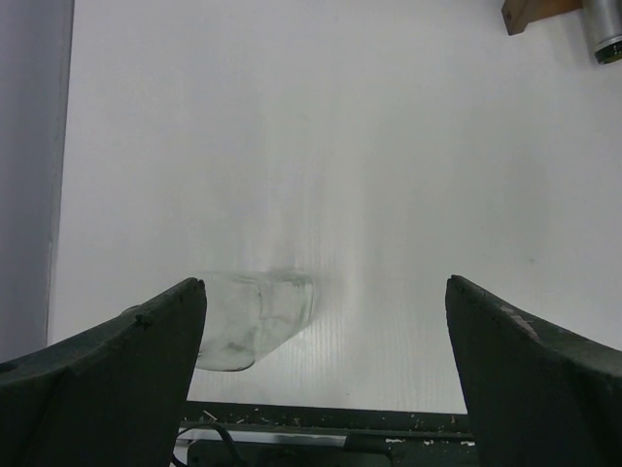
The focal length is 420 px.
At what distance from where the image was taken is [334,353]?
1.341 ft

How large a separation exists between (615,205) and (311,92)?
1.029ft

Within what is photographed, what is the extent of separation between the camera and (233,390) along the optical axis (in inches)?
16.66

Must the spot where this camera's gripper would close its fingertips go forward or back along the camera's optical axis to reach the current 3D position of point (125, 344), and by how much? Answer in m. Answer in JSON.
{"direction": "back", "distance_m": 0.057}

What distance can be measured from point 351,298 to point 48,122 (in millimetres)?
413

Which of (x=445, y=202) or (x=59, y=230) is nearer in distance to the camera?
(x=445, y=202)

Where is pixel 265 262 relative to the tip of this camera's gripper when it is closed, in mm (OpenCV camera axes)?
(-50, 10, 280)

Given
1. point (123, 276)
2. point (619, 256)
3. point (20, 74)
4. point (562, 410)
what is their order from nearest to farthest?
point (562, 410)
point (619, 256)
point (123, 276)
point (20, 74)

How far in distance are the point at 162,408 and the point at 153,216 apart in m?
0.37

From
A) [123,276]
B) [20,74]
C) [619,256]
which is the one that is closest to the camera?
[619,256]

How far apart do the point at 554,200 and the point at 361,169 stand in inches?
7.33

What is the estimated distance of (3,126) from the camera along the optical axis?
465 mm

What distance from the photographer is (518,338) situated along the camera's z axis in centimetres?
9.0

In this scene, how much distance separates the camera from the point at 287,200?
1.414ft

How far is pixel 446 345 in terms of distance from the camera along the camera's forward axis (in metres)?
0.39

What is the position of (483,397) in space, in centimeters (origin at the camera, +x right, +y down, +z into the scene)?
(4.6, 4.4, 11.0)

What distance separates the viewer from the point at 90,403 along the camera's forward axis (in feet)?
0.26

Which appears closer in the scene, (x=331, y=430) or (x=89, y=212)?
(x=331, y=430)

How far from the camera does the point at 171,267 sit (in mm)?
446

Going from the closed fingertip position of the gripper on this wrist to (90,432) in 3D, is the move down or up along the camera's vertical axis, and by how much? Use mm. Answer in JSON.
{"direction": "down", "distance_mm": 18}

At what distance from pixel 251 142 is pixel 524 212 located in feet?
0.92

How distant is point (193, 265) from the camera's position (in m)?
0.44

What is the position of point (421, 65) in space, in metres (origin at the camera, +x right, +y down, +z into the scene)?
(0.112, -0.170, 0.421)

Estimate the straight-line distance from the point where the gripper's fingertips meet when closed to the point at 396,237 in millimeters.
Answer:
271

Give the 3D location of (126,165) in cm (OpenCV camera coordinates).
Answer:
(-20.1, -7.4, 46.7)

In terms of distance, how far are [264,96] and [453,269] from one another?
0.862 ft
